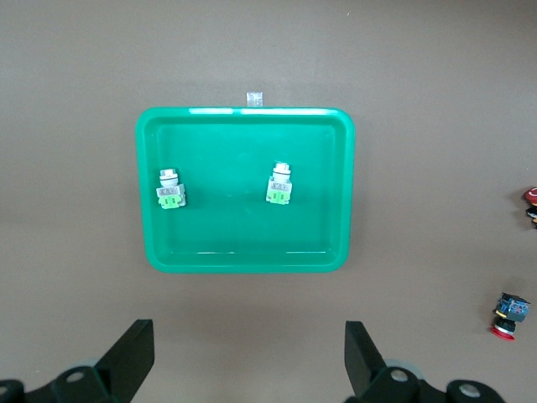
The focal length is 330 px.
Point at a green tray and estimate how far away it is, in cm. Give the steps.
Location: (222, 150)
Edges: (140, 190), (351, 190)
Size in the image = 351 - 140 = 211 px
Actual size ≈ 33.0 cm
Depth = focal length · actual size / size in the image = 330 · 33.0 / 211 = 51.6 cm
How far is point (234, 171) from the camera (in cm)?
53.1
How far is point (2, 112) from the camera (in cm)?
50.3
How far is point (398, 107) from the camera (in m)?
0.517
